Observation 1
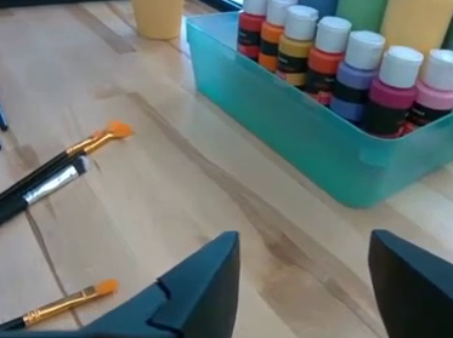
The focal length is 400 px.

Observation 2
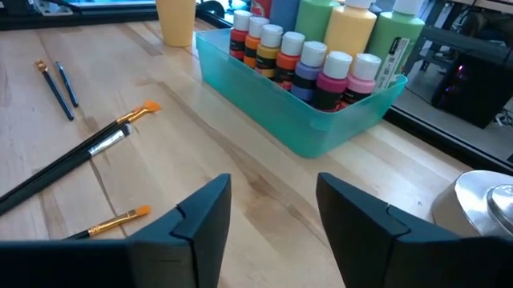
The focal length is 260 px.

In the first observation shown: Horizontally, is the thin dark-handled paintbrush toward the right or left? left
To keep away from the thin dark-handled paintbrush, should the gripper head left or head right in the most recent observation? right
